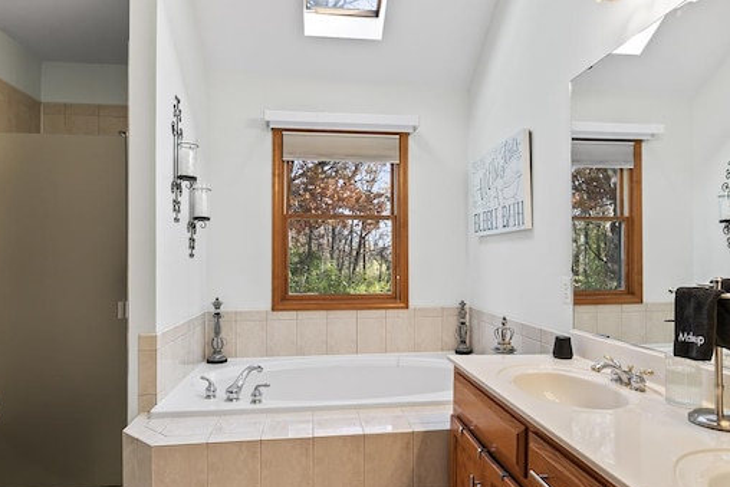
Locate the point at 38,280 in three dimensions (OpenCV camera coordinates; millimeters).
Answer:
(-1566, 182, 2361)

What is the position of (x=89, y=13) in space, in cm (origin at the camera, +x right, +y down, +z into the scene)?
(-137, -114, 249)

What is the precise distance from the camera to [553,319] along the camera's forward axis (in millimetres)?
2206

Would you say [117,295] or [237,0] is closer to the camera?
[117,295]

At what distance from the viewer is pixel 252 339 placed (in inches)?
127

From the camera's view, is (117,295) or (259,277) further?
(259,277)

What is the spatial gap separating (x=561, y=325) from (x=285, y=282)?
6.05 feet

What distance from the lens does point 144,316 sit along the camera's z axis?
2156 millimetres

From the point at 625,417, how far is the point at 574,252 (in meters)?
0.97

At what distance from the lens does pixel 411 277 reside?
3.39m

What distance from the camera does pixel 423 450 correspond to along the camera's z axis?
6.50ft

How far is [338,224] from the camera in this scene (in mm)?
3439

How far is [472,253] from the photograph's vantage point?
3.34 m

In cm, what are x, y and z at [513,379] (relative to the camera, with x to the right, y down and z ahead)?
(53, 48, 170)

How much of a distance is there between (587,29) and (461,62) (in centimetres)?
132

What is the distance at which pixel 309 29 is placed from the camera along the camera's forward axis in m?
3.08

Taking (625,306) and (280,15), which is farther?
(280,15)

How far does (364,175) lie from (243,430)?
6.56 ft

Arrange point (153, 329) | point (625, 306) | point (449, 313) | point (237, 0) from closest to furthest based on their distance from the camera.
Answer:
point (625, 306), point (153, 329), point (237, 0), point (449, 313)

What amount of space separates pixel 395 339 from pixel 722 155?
7.64 ft

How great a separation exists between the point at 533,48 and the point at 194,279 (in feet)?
7.33

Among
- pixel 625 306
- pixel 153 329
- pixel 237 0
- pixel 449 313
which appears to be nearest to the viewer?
pixel 625 306

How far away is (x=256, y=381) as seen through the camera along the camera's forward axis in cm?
296
